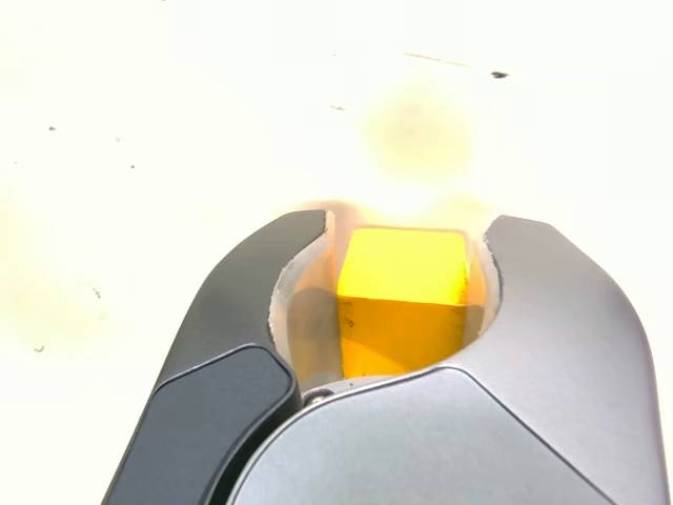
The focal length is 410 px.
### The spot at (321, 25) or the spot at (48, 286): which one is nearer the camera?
the spot at (321, 25)

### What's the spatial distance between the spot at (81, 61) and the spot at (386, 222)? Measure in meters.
0.125 m

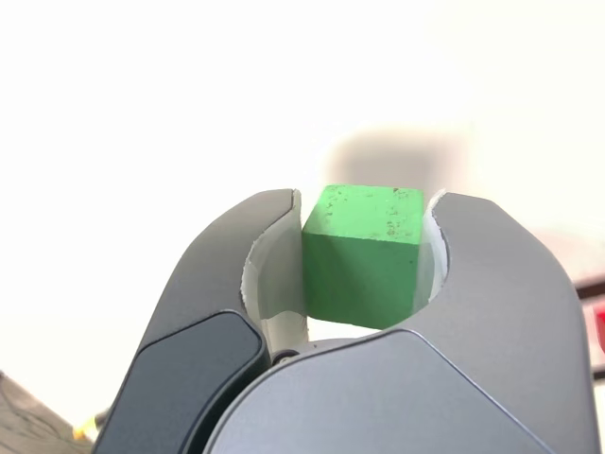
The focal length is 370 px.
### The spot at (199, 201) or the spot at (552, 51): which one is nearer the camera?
the spot at (552, 51)

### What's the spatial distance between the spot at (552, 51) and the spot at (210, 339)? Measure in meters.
0.198 m

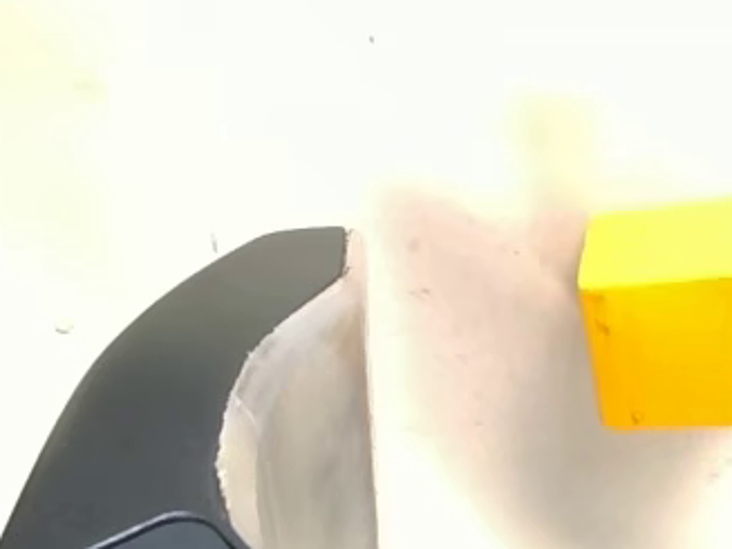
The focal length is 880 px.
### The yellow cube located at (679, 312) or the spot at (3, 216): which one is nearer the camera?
the yellow cube located at (679, 312)

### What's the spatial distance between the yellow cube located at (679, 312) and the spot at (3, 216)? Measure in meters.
0.214 m

